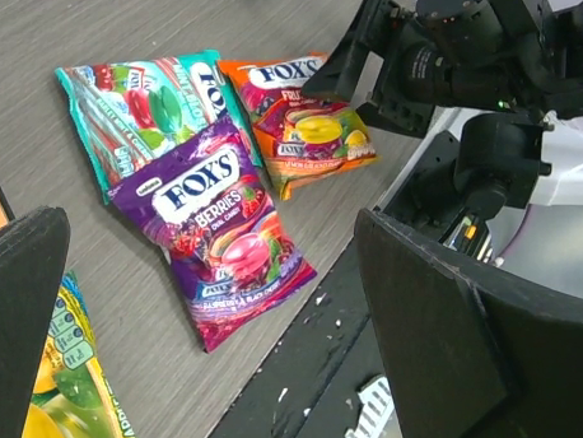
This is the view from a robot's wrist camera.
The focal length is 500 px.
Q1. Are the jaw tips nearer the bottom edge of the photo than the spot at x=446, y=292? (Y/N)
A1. N

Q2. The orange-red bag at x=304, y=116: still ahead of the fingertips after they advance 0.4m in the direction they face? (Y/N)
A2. N

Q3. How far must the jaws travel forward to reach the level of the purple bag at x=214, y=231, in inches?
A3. 5.5in

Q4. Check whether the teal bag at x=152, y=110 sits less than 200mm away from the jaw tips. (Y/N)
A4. N

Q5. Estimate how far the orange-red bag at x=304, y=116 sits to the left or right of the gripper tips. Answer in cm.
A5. 8.9cm to the right

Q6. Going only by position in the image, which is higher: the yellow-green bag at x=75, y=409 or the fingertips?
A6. The fingertips

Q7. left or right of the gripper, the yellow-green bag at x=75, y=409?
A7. Left

